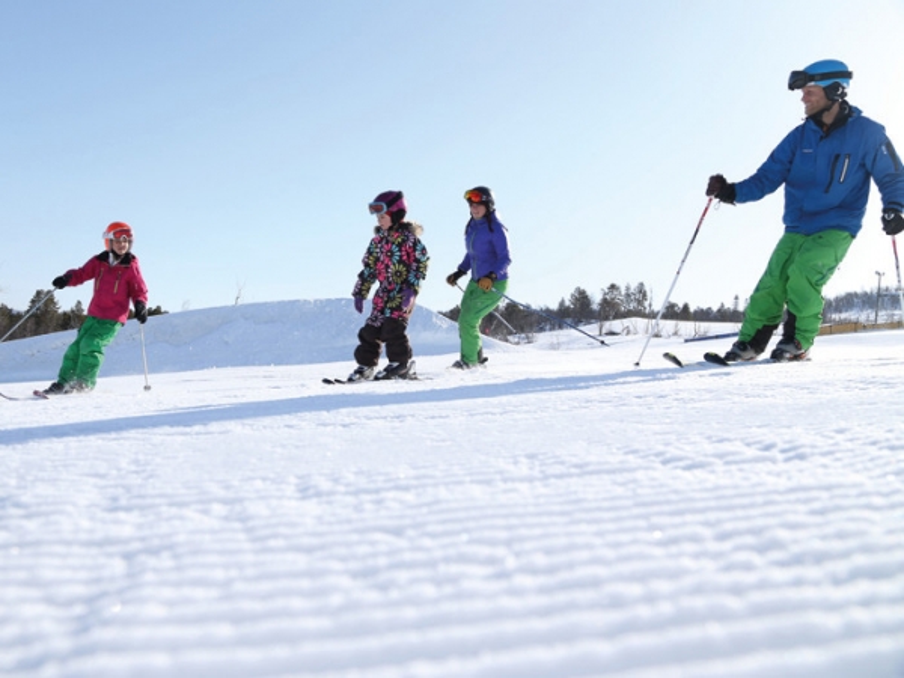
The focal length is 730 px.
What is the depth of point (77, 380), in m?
4.684
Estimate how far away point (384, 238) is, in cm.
479.7
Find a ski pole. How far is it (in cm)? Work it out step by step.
Pixel: (674, 282)
Edge pixels: (636, 366), (711, 196)
Size in pixels = √((711 − 636)² + (366 − 196)²) = 186 px
Real size ≈ 121.7 cm
Depth = focal length × real size / size in pixels = 730 × 121.7 / 186 = 477.6 cm
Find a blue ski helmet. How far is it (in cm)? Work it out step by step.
Pixel: (824, 77)
Edge pixels: (788, 76), (850, 79)
Size in pixels = √((850 − 788)² + (79 − 76)²) = 62 px
Real size ≈ 32.1 cm
Depth = focal length × real size / size in pixels = 730 × 32.1 / 62 = 378.0 cm
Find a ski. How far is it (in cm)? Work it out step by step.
Pixel: (378, 377)
Edge pixels: (323, 381), (416, 374)
Size in pixels = √((416 − 323)² + (381 − 374)²) = 93 px
Real size ≈ 60.4 cm
Depth = focal length × real size / size in pixels = 730 × 60.4 / 93 = 474.1 cm
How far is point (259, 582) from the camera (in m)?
1.617
